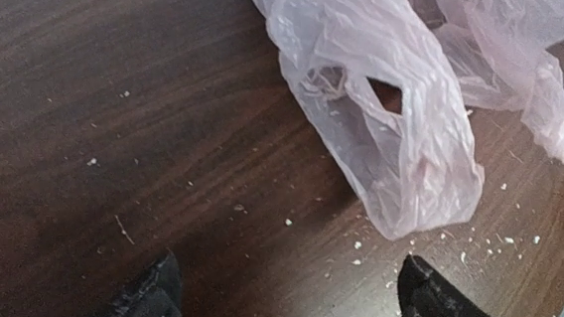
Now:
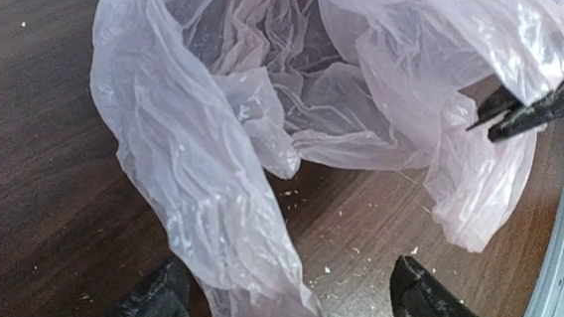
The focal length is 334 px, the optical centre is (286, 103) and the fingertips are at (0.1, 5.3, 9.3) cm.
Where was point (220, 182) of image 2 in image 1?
[427, 75]
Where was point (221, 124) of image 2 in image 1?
[421, 37]
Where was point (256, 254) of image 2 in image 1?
[445, 127]
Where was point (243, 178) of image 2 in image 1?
[442, 71]
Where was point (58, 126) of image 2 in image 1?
[208, 61]
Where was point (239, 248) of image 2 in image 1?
[437, 123]
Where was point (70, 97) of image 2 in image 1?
[217, 38]
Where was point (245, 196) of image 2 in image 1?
[445, 82]
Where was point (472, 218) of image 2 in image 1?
out of view
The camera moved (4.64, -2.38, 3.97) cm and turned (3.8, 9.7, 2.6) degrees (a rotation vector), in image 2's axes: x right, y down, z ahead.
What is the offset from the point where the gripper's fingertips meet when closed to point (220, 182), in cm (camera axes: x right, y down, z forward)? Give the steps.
In image 1: (427, 75)
Lens distortion: too large to triangulate
Estimated depth ≈ 7.9 cm
Right of the camera = (x − centre x) × depth ÷ focal length = (220 − 286) × 7.9 ÷ 334 = -1.6 cm
Down from the camera = (y − centre y) × depth ÷ focal length = (182 − 103) × 7.9 ÷ 334 = 1.9 cm
Offset = (right, down, depth) − fingertips = (-1.6, 1.9, 7.9) − (0.1, 5.3, 9.3) = (-1.7, -3.4, -1.4) cm
Would the fingertips close on that exact spot? no
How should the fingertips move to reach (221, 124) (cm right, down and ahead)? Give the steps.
In image 1: (421, 37)
Lens distortion: too large to triangulate
Estimated depth ≈ 8.5 cm
Right of the camera = (x − centre x) × depth ÷ focal length = (221 − 286) × 8.5 ÷ 334 = -1.7 cm
Down from the camera = (y − centre y) × depth ÷ focal length = (124 − 103) × 8.5 ÷ 334 = 0.5 cm
Offset = (right, down, depth) − fingertips = (-1.7, 0.5, 8.5) − (0.1, 5.3, 9.3) = (-1.8, -4.8, -0.8) cm
Would the fingertips close on that exact spot? no
